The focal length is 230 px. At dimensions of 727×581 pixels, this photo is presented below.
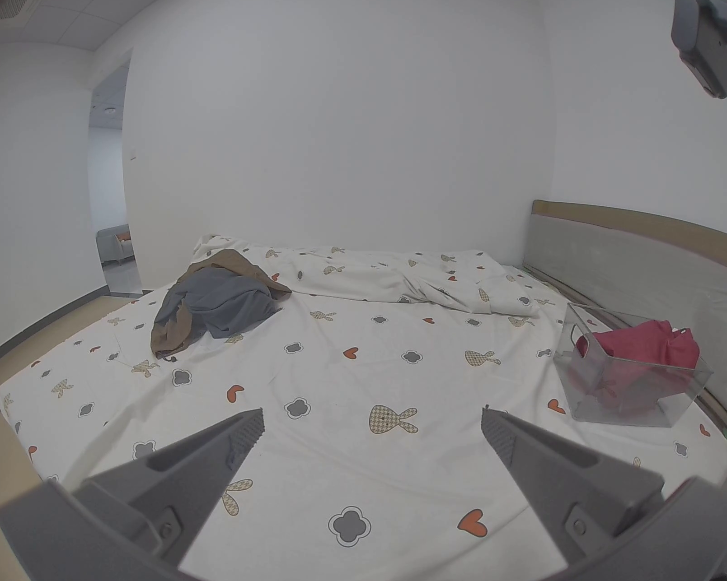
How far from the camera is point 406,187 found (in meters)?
1.19

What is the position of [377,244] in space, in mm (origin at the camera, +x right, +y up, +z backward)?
(80, 261, -1301)

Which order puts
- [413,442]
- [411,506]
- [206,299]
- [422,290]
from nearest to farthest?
1. [411,506]
2. [413,442]
3. [206,299]
4. [422,290]

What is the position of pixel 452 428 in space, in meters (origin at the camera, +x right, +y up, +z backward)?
(0.143, -0.222, -0.326)

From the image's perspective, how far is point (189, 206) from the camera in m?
1.27

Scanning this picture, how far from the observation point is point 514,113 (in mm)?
984

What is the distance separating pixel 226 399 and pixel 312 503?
255mm

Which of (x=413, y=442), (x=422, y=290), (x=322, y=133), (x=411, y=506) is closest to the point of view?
(x=411, y=506)

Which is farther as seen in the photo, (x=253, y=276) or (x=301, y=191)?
(x=301, y=191)

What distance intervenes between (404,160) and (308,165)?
0.51 meters

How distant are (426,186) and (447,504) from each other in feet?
4.24

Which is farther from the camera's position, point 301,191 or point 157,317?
point 301,191

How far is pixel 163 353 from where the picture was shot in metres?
0.48

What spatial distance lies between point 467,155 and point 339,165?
69.3 cm

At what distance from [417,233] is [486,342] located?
847 mm

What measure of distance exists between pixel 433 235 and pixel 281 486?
1271 millimetres

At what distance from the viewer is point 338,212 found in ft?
4.13

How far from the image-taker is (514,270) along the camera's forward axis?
1191 mm

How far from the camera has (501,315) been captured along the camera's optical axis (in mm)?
689

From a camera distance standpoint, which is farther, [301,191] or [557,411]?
[301,191]

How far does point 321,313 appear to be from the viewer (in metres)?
0.72

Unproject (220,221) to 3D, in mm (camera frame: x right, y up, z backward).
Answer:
(-894, 435, -1304)

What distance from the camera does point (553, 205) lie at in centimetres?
105.9
